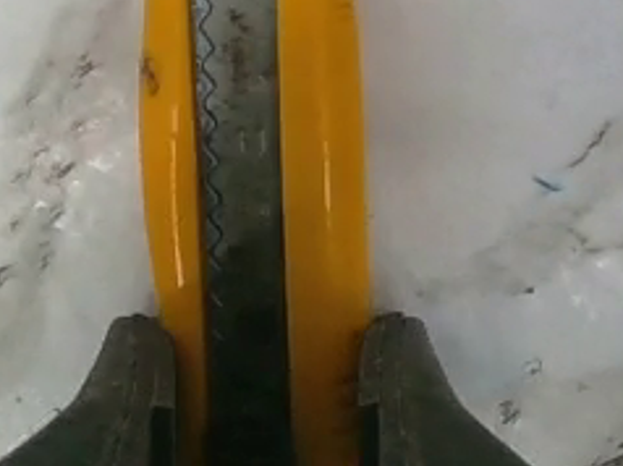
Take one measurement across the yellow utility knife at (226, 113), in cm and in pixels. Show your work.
True size ≈ 2.8 cm
Edges: (140, 118), (360, 106)
Apparent size = √((360 - 140)² + (118 - 106)²) = 220 px
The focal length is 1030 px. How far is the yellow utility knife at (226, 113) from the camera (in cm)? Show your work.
Distance = focal length × true size / apparent size = 1030 × 2.8 / 220 = 13.1 cm
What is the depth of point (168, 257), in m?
0.13
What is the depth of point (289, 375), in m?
0.14
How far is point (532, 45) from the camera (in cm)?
14.6
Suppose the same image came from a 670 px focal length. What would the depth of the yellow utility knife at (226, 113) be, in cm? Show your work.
Distance = focal length × true size / apparent size = 670 × 2.8 / 220 = 8.5 cm
